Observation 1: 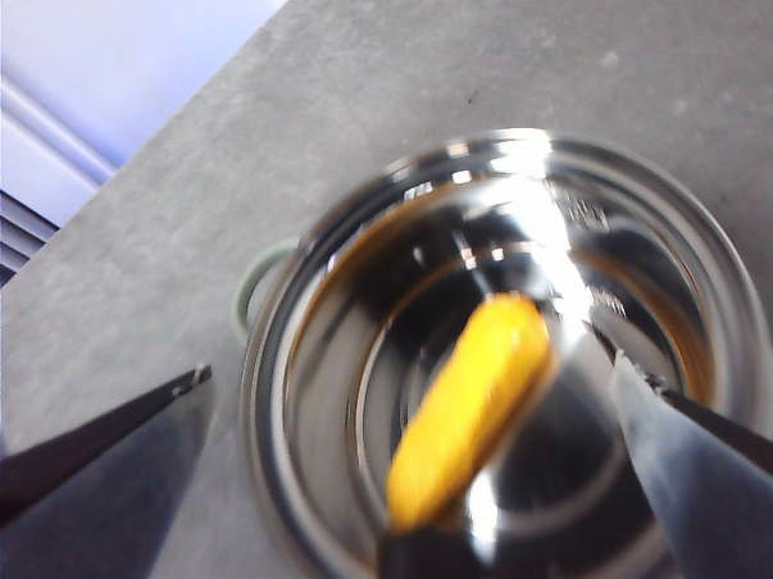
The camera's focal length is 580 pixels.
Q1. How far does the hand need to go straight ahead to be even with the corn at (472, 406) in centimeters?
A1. 13.7 cm.

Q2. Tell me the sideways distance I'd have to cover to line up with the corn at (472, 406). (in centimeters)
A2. 2.7 cm to the right.

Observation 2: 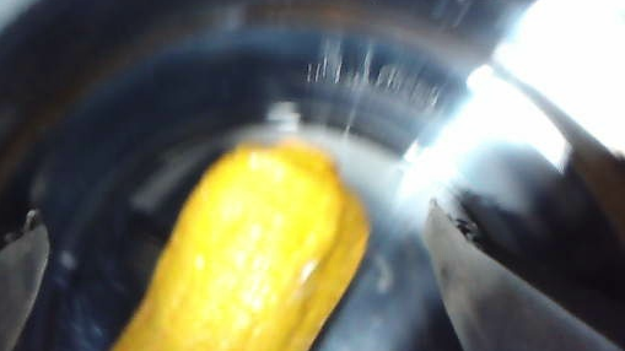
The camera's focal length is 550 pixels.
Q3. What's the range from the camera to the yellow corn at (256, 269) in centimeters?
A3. 11.3 cm.

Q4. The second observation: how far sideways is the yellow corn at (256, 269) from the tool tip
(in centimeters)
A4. 0.3 cm to the right.

